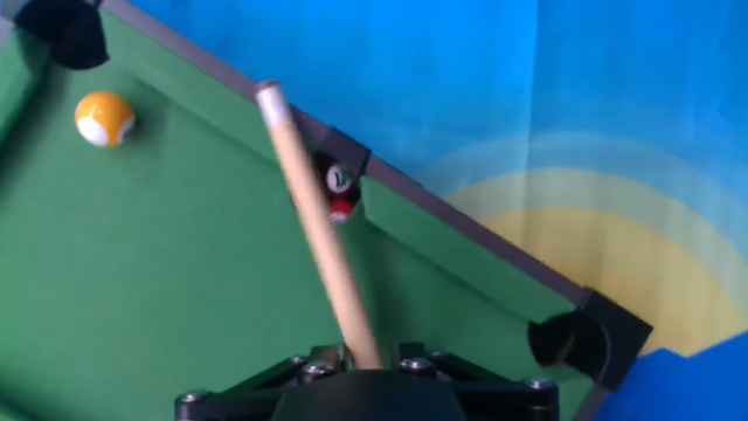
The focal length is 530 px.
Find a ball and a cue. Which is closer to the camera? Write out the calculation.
Ball: at (105, 119), depth: about 24.7 cm
Cue: at (312, 222), depth: about 22.3 cm
Depths: 22.3 < 24.7
Closer to the camera: cue
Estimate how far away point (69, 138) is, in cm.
26.8
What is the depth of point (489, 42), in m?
0.329
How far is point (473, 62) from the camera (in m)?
0.329
